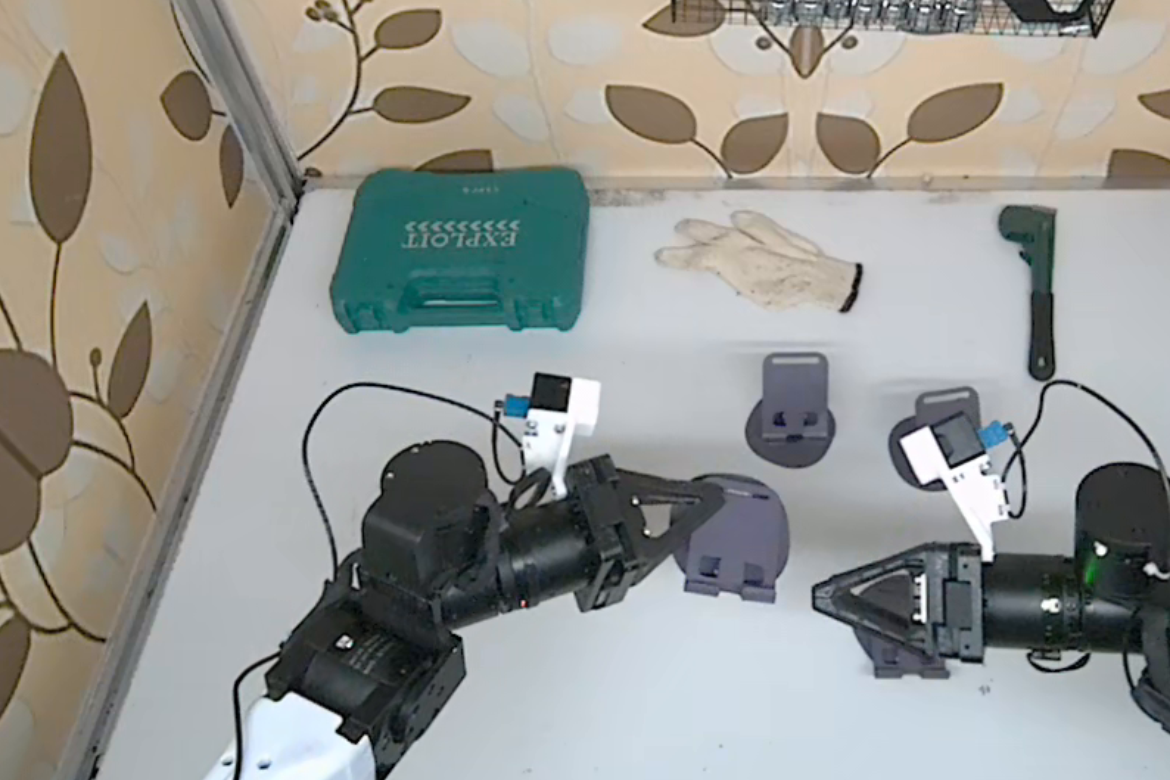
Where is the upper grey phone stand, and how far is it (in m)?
(957, 407), 0.957 m
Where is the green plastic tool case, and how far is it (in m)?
(467, 248), 1.103 m
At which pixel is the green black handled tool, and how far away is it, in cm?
(1036, 227), 116.7 cm
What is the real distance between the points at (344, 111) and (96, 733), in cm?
64.3
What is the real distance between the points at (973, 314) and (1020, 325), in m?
0.048
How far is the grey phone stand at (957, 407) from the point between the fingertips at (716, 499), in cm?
31.8
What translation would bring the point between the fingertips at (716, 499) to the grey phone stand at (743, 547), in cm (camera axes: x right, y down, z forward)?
1.7, 2.8, -1.8
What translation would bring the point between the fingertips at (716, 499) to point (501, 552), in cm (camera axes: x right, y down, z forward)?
-12.4, 1.5, -8.4
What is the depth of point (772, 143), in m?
1.232
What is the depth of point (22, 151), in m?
0.833
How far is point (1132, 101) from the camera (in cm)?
117.2
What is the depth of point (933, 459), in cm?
67.6
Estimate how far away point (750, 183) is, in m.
1.263
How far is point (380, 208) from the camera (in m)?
1.155
